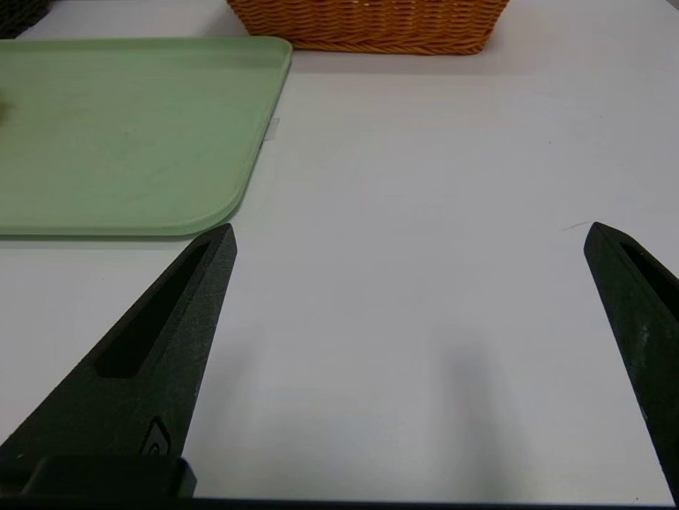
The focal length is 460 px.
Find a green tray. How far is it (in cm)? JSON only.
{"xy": [112, 153], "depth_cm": 32.5}
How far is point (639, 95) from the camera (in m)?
0.366
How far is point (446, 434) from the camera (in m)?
0.183
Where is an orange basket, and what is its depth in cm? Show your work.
Pixel: (424, 27)
Edge pixels: (245, 27), (493, 27)
Span in the image = 493 - 245 = 248 px
True span ≈ 22.6 cm
Distance from the camera = focal length · true span / span in the image = 460 · 22.6 / 248 = 41.9 cm
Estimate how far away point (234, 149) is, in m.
0.324
